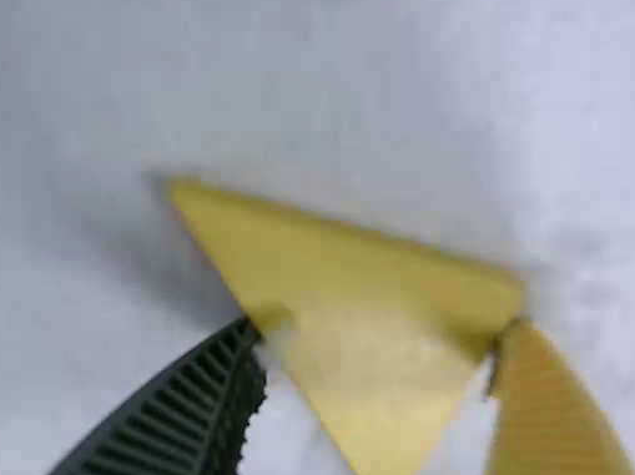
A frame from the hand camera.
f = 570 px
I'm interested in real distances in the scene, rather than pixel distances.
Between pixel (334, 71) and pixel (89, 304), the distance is 3.0in.
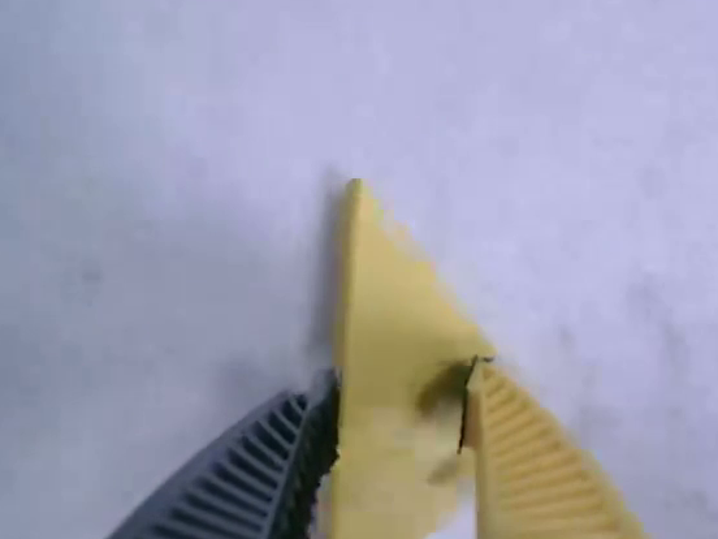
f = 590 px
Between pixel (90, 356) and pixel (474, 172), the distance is 3.6in.
